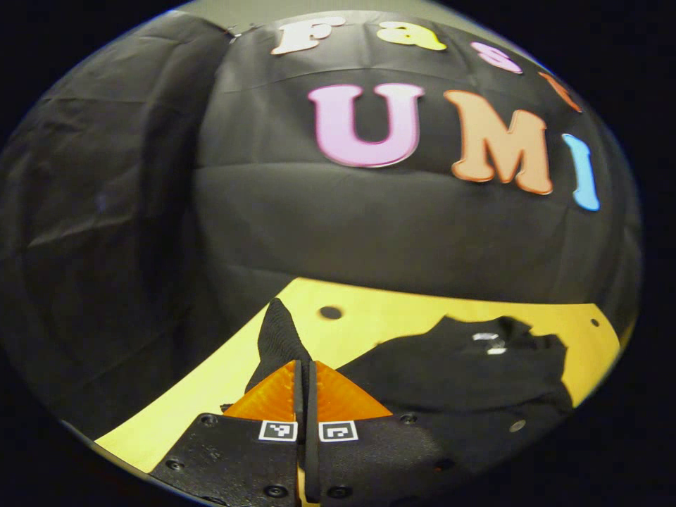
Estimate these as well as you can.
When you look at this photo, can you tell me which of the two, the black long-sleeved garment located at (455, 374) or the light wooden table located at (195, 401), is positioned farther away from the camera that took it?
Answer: the black long-sleeved garment
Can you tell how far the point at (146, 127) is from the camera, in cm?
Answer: Its depth is about 35.1 cm.
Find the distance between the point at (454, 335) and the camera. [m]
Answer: It's about 0.366 m away.
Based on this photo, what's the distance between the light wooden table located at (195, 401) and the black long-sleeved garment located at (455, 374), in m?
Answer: roughly 0.379 m
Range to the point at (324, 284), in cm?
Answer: About 56.0 cm.
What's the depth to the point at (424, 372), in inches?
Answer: Its depth is about 11.0 in.
